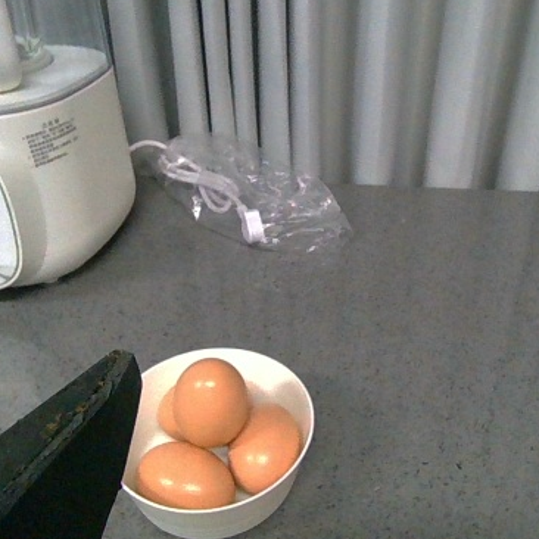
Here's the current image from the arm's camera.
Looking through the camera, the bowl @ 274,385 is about 38.1 cm away.
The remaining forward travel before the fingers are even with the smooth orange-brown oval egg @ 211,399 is 15.4 cm.
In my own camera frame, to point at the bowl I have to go down.
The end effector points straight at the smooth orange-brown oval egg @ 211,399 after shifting 6.7 cm to the left and 16.4 cm down.
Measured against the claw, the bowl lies left.
